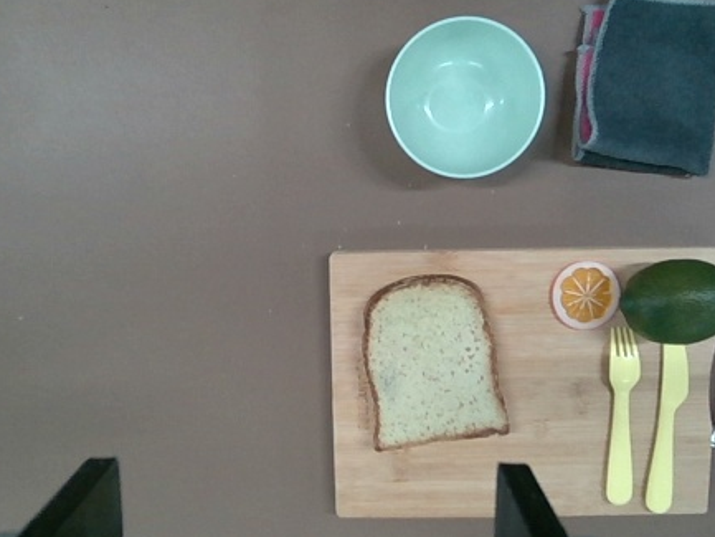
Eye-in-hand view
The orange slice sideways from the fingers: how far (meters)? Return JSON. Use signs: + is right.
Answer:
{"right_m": 0.206}
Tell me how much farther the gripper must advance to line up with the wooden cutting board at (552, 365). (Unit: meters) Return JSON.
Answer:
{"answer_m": 0.372}
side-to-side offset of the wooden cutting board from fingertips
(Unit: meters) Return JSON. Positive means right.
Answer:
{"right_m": 0.182}
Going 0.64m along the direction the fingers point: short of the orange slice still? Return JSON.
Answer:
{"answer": false}
